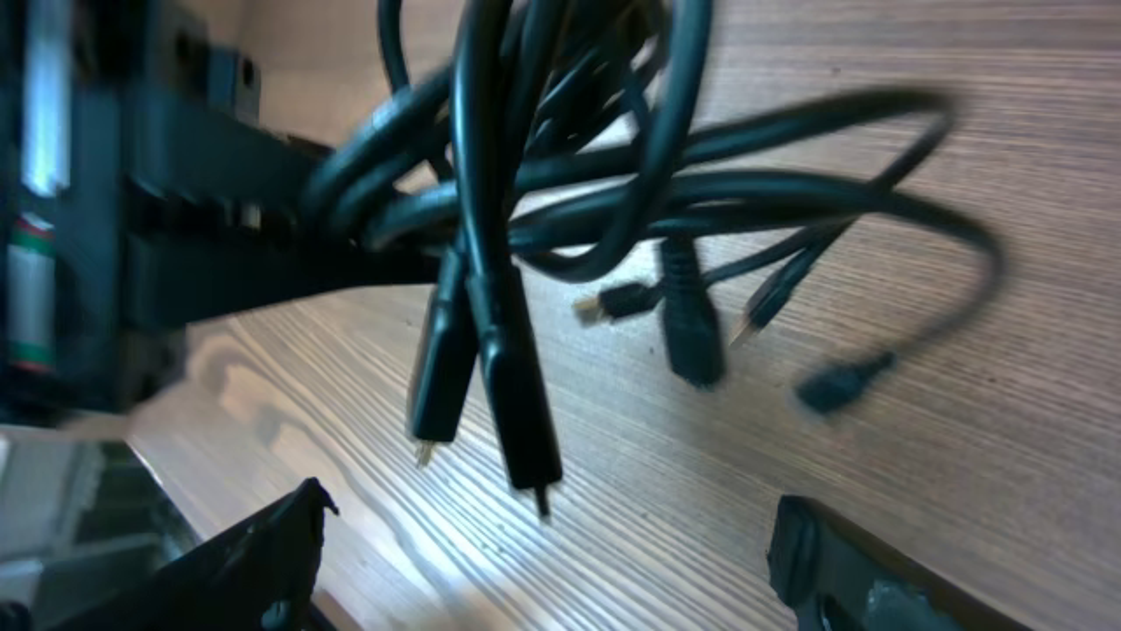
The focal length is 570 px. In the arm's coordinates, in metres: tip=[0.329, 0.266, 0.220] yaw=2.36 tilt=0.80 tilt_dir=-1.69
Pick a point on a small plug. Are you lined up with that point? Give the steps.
Small plug: at (831, 391)
Spot straight below the gripper: (803, 450)
Offset right in the picture ≈ 0.015 m
Offset up in the picture ≈ 0.029 m
Picture right, in the arm's axes = (cos(yaw), sin(yaw)) = (cos(2.36), sin(2.36)) = (-0.710, 0.704)
Picture up, in the arm's axes = (-sin(yaw), cos(yaw)) = (-0.704, -0.710)
Move = offset right · picture right + offset up · picture up = 0.015 · (-0.710, 0.704) + 0.029 · (-0.704, -0.710) = (-0.031, -0.010) m
Goal = tip + move = (0.329, 0.266) + (-0.031, -0.010) = (0.298, 0.256) m
Distance to move = √((-0.031)² + (-0.010)²) = 0.033 m
Lined up (within 0.02 m)? 0.033 ≥ 0.02, so no
